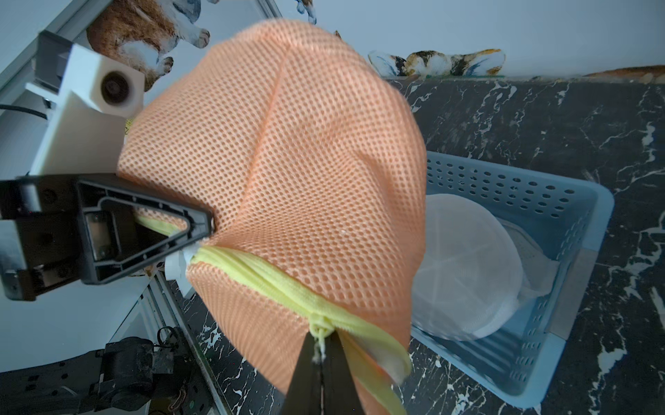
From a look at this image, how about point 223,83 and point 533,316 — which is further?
point 533,316

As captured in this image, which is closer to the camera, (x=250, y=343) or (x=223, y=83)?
(x=250, y=343)

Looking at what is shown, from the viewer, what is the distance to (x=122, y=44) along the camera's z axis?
18.72 inches

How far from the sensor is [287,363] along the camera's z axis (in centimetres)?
10.0

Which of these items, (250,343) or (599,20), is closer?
(250,343)

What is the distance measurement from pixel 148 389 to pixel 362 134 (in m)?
0.513

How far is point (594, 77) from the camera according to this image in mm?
360

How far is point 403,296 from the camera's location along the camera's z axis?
0.106 meters

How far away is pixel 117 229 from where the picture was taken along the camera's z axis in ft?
0.458

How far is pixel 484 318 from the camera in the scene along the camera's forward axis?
9.86 inches

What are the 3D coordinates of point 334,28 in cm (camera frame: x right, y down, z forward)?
(2.9, -43.6, 59.6)

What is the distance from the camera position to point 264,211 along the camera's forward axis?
0.426 feet

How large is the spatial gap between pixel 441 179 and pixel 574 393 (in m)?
0.259

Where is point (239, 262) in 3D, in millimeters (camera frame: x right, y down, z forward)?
(-37, 22, 103)

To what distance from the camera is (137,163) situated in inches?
5.25

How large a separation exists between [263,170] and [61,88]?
0.119 meters

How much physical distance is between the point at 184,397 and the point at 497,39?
83.4 centimetres
